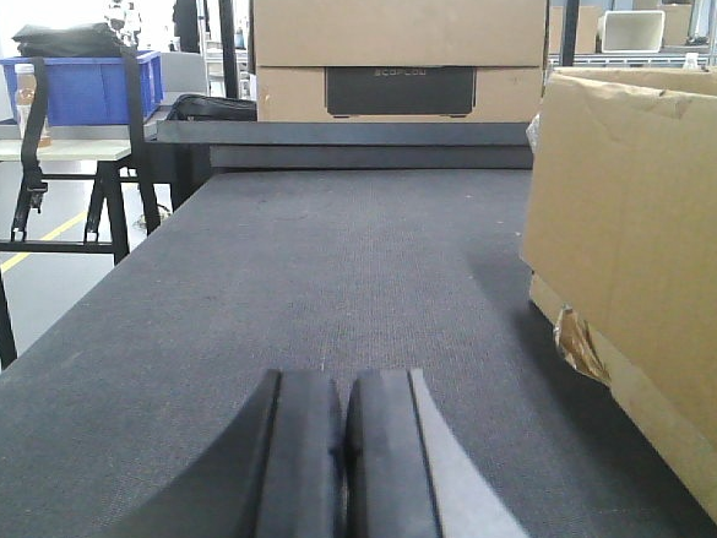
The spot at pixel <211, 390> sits 40.5 cm from the camera.
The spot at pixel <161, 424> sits 37.2 cm from the camera.
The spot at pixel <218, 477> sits 7.8 cm from the camera.
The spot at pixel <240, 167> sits 99.8 cm from the camera.
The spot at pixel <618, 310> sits 37.5 cm from the camera.
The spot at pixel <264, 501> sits 7.3 cm from the camera.
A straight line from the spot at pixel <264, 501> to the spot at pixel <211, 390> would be 34.7 cm long.
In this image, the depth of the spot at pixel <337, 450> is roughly 8.5 cm.
